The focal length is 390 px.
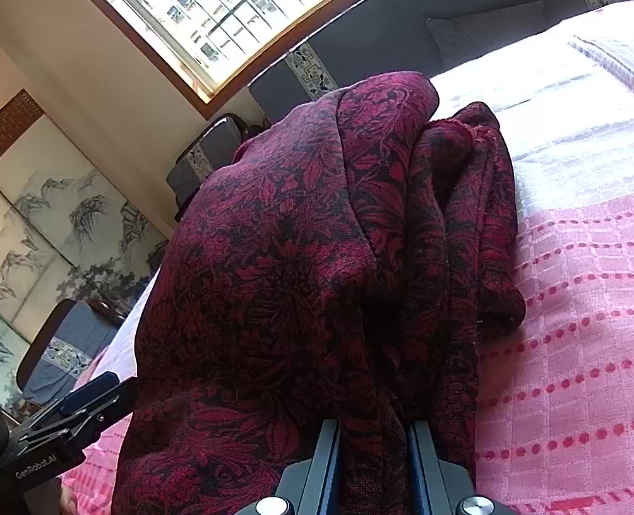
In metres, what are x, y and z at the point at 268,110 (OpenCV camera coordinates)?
(-0.216, -0.618, 1.549)

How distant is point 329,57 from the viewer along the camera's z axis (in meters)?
1.336

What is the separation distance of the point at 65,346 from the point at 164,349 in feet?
5.652

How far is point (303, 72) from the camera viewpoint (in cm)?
141.3

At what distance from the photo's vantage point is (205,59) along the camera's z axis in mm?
1850

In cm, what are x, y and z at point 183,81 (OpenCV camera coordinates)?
(-69.5, -91.1, 176.5)

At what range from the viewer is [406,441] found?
100 millimetres

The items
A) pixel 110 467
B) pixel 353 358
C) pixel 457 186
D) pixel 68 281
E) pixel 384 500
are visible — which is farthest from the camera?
pixel 68 281

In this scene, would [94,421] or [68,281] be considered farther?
[68,281]

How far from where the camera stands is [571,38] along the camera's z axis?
0.343m

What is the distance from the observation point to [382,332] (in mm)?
121

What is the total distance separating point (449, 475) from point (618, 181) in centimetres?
16.4

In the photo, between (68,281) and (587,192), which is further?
(68,281)

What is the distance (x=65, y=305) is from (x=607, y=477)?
200.4cm

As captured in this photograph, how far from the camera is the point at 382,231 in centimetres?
12.7

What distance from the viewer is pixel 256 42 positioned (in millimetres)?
1770

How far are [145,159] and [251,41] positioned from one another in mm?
853

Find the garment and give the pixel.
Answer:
(288, 259)
